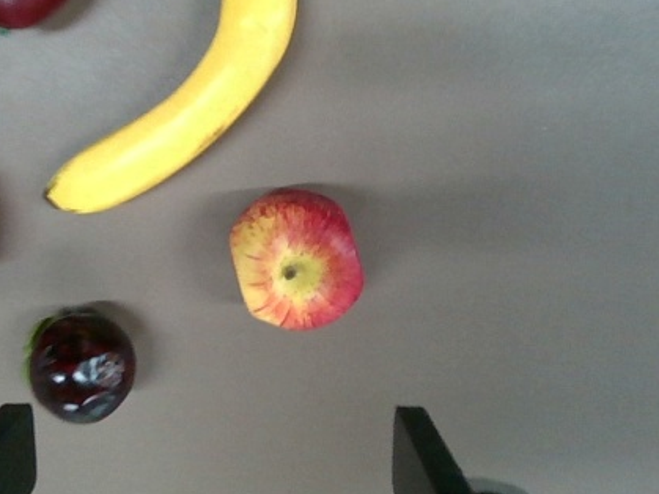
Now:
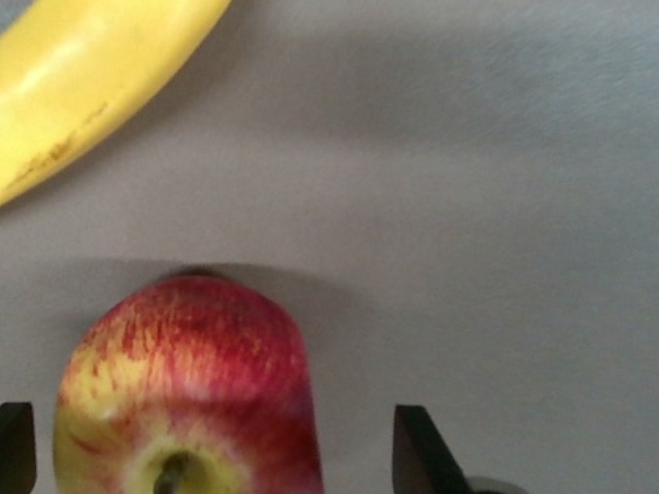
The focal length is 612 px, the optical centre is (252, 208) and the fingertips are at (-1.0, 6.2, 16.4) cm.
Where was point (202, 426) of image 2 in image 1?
[303, 242]
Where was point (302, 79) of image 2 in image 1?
[326, 74]
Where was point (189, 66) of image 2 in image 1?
[267, 80]
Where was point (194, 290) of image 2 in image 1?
[286, 193]
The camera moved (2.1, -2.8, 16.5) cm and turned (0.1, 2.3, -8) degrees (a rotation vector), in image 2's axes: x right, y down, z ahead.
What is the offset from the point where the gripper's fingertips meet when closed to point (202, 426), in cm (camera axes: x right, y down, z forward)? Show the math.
Match in image 1: (303, 242)
Lens distortion: small
Corrected for the turn = (303, 242) rotated by (-0.1, -2.3, 8) degrees = (273, 248)
Disparity in y = 248 - 426 = -178 px
Pixels from centre = 248 - 208 = 40 px
Depth = (focal length * move down - pixels from centre * move ahead) / disparity = (612 * (-2.8) - 40 * 16.5) / (-178) = (-1713.6 - 660) / (-178) = -2373.6 / (-178) = 13.3 cm
Right of the camera = (x - centre x) * depth / focal length = (202 - 252) * 13.3 / 612 = -1.1 cm
Down from the camera = (y - centre y) * depth / focal length = (426 - 208) * 13.3 / 612 = 4.7 cm
From the fingertips = (right, down, depth) - fingertips = (-1.1, 4.7, 13.3) - (-1.0, 6.2, 16.4) = (-0.1, -1.5, -3.1) cm
Would the fingertips close on that exact spot? maybe
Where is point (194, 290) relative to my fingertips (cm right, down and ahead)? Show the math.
Match in image 1: (286, 193)
Lens distortion: small
Corrected for the turn = (286, 193) rotated by (-0.1, -2.3, 8) degrees = (263, 197)
Disparity in y = 197 - 290 = -93 px
Pixels from centre = 197 - 208 = -11 px
Depth = (focal length * move down - pixels from centre * move ahead) / disparity = (612 * (-2.8) - (-11) * 16.5) / (-93) = (-1713.6 - (-181.5)) / (-93) = -1532.1 / (-93) = 16.5 cm
Right of the camera = (x - centre x) * depth / focal length = (194 - 252) * 16.5 / 612 = -1.6 cm
Down from the camera = (y - centre y) * depth / focal length = (290 - 208) * 16.5 / 612 = 2.2 cm
From the fingertips = (right, down, depth) - fingertips = (-1.6, 2.2, 16.5) - (-1.0, 6.2, 16.4) = (-0.6, -4.0, 0.1) cm
Would the fingertips close on that exact spot? no
